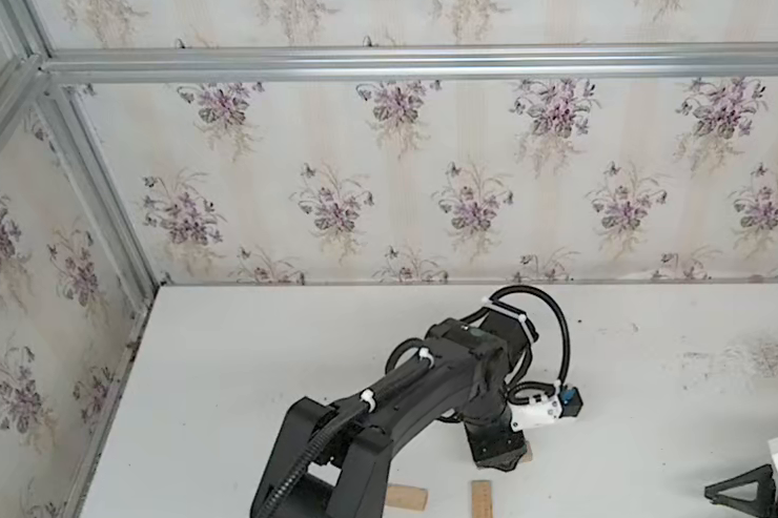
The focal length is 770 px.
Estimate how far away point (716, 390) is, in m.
1.107
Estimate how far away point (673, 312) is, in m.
1.221
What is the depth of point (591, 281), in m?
1.270
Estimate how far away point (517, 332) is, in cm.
87.8
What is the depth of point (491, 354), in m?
0.784
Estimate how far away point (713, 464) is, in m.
1.028
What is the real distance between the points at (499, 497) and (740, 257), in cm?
58.4
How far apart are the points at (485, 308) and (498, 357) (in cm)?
11.8
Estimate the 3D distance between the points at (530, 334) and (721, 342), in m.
0.408
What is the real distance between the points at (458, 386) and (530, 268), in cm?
54.8
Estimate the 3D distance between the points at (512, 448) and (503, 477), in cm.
8.9
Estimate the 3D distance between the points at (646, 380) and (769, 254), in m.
0.331
